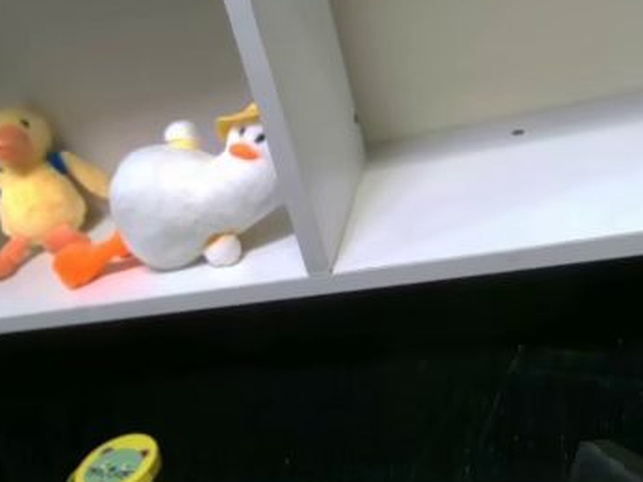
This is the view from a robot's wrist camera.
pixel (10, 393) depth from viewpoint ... 47 centimeters.
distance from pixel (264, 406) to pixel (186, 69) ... 26 centimeters.
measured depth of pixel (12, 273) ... 45 centimeters.
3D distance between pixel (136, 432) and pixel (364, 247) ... 19 centimeters.
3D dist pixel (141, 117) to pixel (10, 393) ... 24 centimeters.
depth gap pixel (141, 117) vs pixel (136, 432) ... 10 centimeters.
